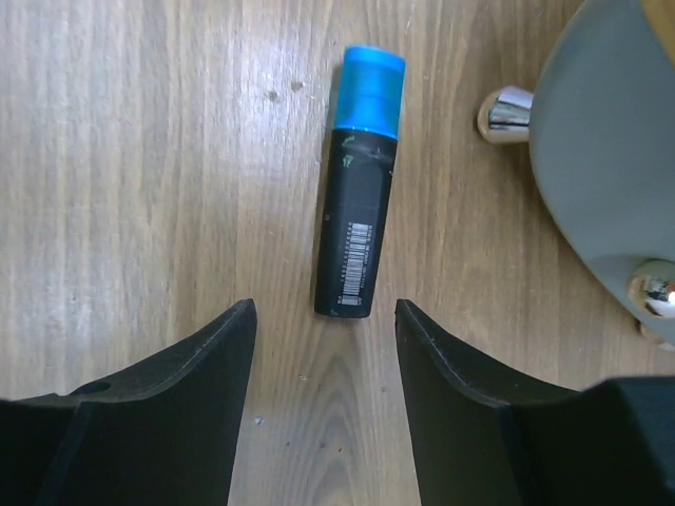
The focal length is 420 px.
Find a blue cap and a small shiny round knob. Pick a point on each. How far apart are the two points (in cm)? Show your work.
Blue cap: at (371, 84), depth ~ 15.8 cm
Small shiny round knob: at (652, 281), depth ~ 15.3 cm
Gap in the image plane ~ 12.9 cm
Depth gap = 15.8 - 15.3 = 0.5 cm
Straight-line distance = sqrt(gap in the image plane**2 + depth gap**2) = sqrt(12.9**2 + 0.5**2) = 12.9 cm
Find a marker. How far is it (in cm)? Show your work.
Pixel: (364, 136)
Opposite edges: (341, 318), (375, 49)
Span in pixels = sqrt((375 - 341)**2 + (318 - 49)**2) = 271 px
Real span ~ 10.5 cm
Depth = focal length * real span / span in pixels = 420 * 10.5 / 271 = 16.3 cm
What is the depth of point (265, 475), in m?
0.171
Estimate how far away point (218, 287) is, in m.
0.160
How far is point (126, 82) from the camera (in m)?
0.146
